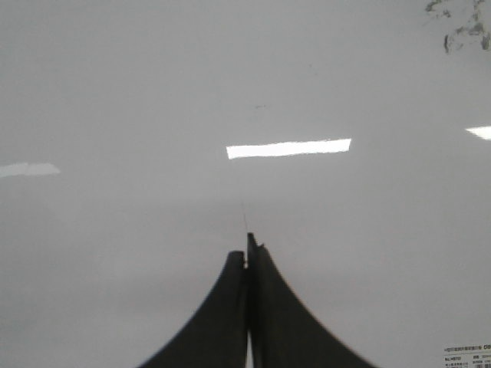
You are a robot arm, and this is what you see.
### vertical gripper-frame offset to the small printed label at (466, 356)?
Down: 17.1 centimeters.

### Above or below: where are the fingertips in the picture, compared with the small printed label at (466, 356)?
Above.

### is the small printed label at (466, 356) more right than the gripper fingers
Yes.

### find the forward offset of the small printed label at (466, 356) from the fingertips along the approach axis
13.6 centimeters.

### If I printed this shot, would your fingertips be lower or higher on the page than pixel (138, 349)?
Higher.

